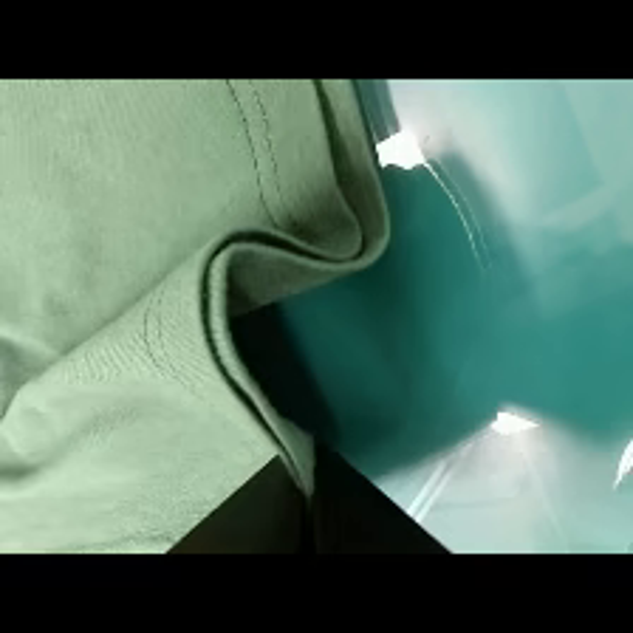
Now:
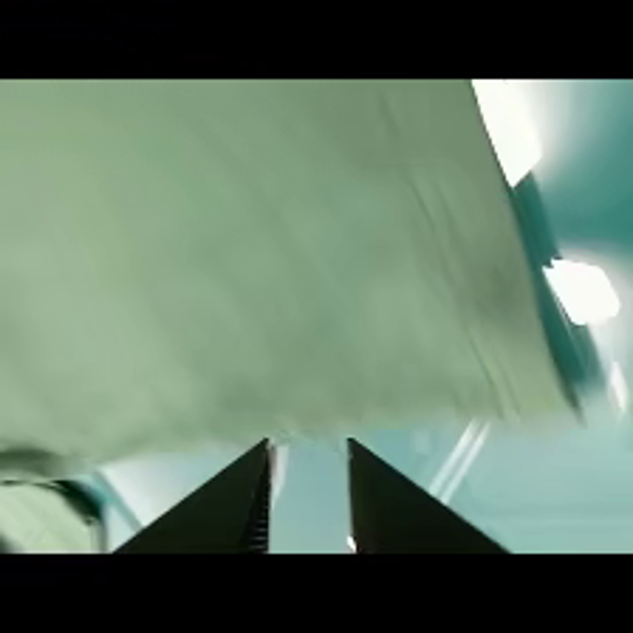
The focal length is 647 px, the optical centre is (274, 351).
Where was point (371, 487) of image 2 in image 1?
on the gripper
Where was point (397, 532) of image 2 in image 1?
on the gripper
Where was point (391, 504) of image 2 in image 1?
on the gripper
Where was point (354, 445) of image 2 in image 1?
on the gripper
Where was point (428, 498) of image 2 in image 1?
on the gripper
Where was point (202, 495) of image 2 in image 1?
on the gripper
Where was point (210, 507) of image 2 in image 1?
on the gripper
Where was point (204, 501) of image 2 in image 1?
on the gripper
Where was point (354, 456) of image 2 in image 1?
on the gripper
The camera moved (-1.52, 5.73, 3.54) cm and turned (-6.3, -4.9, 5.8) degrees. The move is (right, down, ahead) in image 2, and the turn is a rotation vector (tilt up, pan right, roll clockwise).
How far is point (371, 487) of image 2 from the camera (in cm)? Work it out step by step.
Same point in image 1: it moves with the camera, so can't triangulate
Estimated depth ≈ 15.9 cm
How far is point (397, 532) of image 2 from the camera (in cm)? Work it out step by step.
Same point in image 1: it moves with the camera, so can't triangulate
Estimated depth ≈ 13.5 cm
